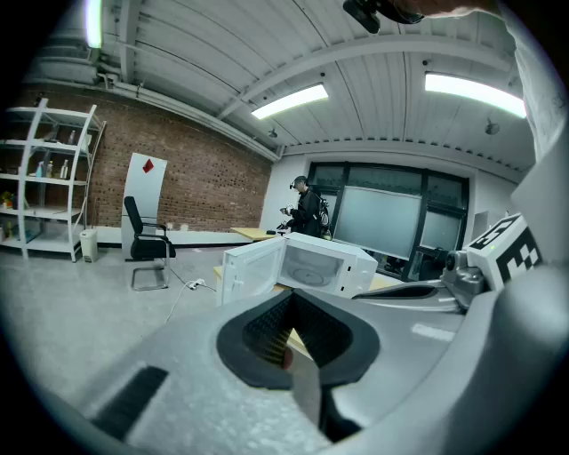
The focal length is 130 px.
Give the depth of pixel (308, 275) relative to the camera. 0.737 m
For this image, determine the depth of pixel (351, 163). 2.662 m
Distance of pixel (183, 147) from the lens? 1.867 m
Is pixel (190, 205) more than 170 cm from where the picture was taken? yes
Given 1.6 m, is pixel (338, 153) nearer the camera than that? no
